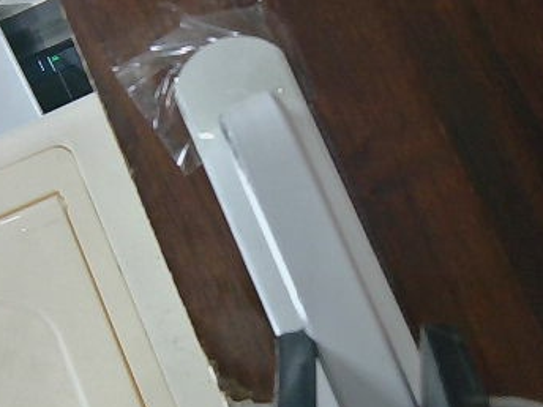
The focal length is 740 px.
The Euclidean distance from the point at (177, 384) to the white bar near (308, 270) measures 6.3 inches.
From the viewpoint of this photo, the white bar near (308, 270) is 6.0 inches away.
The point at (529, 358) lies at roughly 8.4 inches from the camera.
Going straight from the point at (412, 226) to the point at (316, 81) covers 2.0 inches.
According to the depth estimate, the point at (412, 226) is 8.3 inches from the camera.
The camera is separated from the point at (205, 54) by 6.9 inches.
